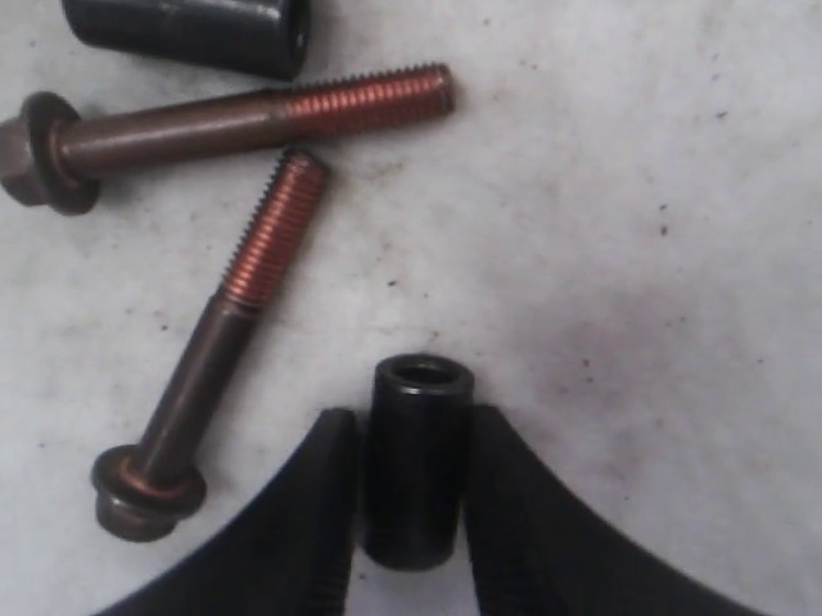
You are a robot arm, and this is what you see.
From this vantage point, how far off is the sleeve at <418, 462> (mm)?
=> 104 mm
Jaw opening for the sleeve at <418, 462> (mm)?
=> 17 mm
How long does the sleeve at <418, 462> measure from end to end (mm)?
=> 36 mm
